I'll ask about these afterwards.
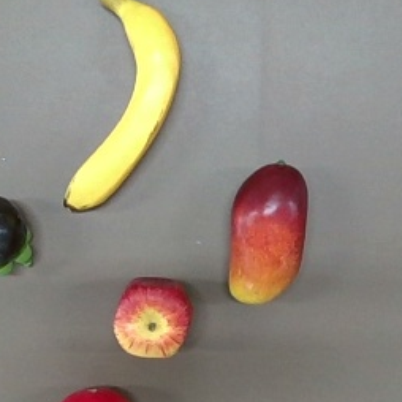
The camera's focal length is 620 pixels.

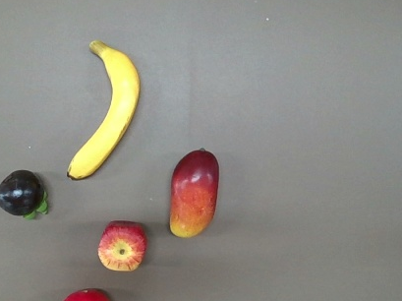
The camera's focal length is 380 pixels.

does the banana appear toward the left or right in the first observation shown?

left

